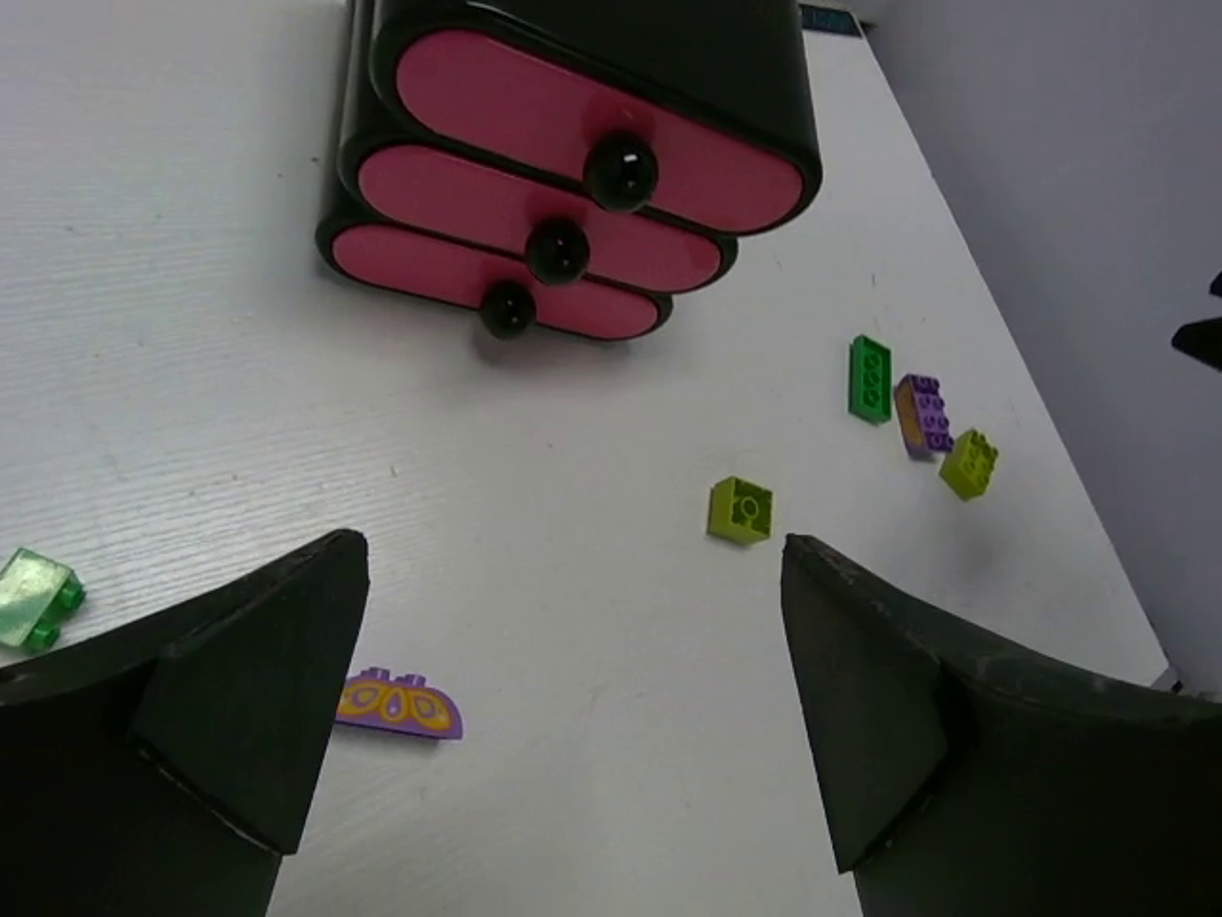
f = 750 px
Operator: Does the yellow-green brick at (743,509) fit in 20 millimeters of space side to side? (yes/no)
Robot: No.
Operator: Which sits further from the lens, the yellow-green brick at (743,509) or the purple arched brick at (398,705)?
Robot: My answer is the yellow-green brick.
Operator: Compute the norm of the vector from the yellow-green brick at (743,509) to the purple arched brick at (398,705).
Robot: Somewhere around 0.240 meters.
